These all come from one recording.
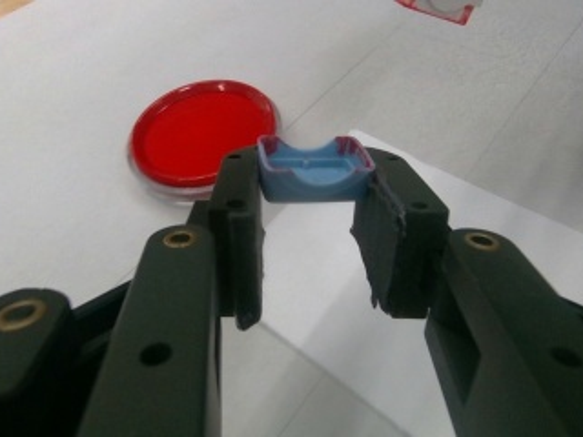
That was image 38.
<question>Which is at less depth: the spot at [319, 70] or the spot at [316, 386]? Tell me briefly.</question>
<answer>the spot at [316, 386]</answer>
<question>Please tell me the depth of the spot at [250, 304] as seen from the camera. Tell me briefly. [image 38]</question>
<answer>The depth is 8.2 cm.</answer>
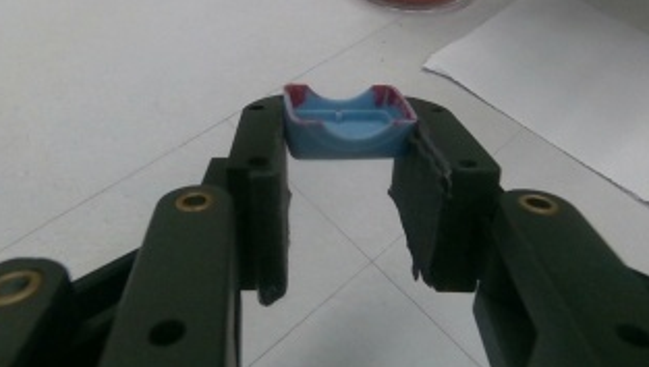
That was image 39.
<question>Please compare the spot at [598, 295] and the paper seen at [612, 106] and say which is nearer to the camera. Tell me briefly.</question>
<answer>It's the spot at [598, 295].</answer>
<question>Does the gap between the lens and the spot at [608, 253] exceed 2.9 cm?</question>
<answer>Yes</answer>
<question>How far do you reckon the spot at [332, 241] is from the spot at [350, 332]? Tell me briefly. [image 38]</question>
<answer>Just about 4.0 cm.</answer>
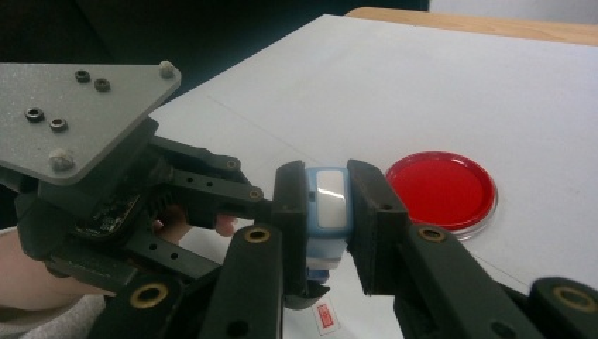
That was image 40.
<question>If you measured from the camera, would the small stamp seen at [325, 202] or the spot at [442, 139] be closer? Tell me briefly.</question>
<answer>The closer one is the small stamp seen at [325, 202].</answer>
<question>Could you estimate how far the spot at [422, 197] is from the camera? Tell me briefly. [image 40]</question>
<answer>22.5 cm from the camera.</answer>
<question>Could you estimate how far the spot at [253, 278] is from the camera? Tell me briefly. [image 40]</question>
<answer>Close to 5.7 cm.</answer>
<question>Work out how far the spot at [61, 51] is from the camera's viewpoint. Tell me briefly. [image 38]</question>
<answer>I'd say 28.6 cm.</answer>
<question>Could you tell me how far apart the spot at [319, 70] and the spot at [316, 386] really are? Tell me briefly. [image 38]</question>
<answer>It comes to 18.4 cm.</answer>
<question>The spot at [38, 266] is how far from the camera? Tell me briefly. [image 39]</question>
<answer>Its depth is about 6.2 cm.</answer>
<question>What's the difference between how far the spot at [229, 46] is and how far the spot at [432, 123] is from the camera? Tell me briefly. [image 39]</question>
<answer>Something like 12.4 cm.</answer>
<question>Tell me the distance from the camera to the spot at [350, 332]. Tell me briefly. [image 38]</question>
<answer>Maybe 14.7 cm.</answer>
